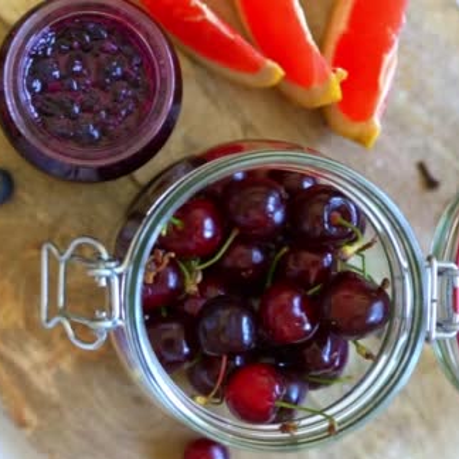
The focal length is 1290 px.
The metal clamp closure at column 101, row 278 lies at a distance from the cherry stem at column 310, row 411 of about 84 mm.
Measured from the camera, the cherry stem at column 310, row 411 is 433 mm away.
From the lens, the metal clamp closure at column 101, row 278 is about 437 mm away.
